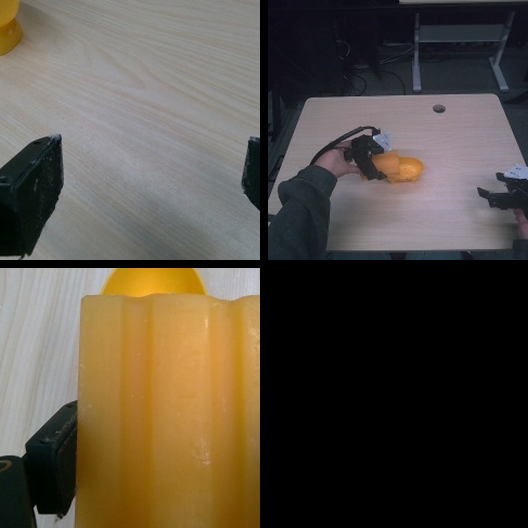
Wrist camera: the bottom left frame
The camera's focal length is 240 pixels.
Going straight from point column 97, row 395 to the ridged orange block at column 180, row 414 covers 26 millimeters.
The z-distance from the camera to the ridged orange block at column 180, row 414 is 69 millimeters.
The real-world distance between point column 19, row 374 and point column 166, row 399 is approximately 189 millimeters.
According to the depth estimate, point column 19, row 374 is 223 millimeters from the camera.
